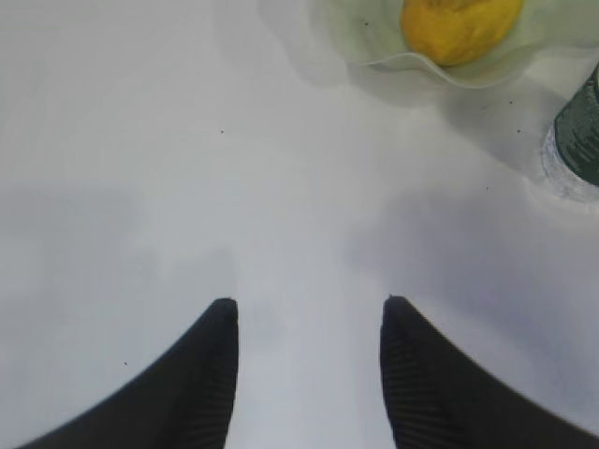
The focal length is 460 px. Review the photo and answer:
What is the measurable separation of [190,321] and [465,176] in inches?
7.59

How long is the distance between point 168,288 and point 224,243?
0.04 meters

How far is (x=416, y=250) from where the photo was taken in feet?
0.91

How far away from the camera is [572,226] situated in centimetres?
27.1

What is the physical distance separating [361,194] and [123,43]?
0.745 feet

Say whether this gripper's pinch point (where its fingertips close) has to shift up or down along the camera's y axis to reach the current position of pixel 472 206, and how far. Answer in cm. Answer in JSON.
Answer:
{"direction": "up", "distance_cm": 3.4}

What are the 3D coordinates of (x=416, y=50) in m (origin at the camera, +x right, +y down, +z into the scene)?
(0.076, -0.104, 0.303)

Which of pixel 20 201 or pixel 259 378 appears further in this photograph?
pixel 20 201

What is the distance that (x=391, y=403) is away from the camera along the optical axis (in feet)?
0.35

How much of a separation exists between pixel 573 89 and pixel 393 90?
11.4 cm

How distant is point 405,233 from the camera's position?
28.2 centimetres

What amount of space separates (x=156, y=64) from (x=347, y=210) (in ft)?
0.62

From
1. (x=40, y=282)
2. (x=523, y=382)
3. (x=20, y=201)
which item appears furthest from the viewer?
(x=20, y=201)

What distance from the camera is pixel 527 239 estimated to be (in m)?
0.27

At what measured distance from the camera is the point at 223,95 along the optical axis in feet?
1.10

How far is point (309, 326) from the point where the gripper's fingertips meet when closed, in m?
0.15

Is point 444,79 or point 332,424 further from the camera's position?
point 444,79

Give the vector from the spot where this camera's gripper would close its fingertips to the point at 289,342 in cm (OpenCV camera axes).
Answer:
(-0.8, 4.6, 14.8)

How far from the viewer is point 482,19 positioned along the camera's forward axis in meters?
0.27

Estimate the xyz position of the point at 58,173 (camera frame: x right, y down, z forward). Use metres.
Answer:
(-0.172, -0.026, 0.331)

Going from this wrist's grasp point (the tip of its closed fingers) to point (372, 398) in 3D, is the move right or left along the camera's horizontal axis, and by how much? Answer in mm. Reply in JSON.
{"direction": "right", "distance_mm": 37}

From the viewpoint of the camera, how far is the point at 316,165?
1.005 feet

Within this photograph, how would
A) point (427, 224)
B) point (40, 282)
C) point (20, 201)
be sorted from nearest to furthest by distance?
1. point (427, 224)
2. point (40, 282)
3. point (20, 201)

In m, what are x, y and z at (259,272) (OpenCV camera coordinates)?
(-0.025, 0.039, 0.285)

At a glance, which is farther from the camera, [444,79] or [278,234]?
[444,79]

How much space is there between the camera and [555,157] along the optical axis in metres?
0.26

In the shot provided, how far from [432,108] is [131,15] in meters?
0.25
